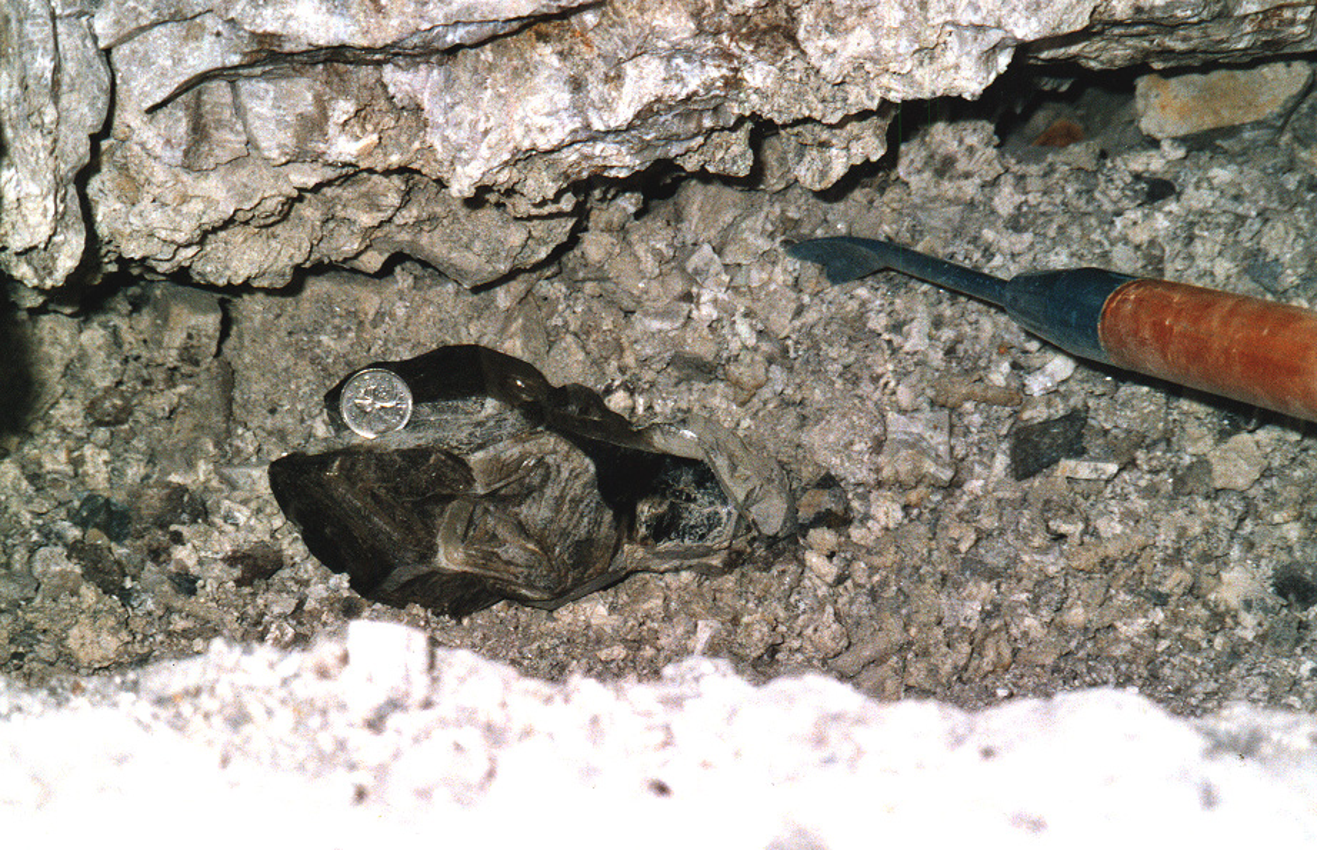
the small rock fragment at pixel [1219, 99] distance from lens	12.7 inches
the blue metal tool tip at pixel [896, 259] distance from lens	12.4 inches
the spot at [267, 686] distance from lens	12.4 inches
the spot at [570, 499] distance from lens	12.2 inches
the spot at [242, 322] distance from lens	13.1 inches
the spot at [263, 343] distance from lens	13.1 inches
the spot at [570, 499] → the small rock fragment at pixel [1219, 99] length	7.7 inches
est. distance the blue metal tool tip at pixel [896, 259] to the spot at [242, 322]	6.7 inches
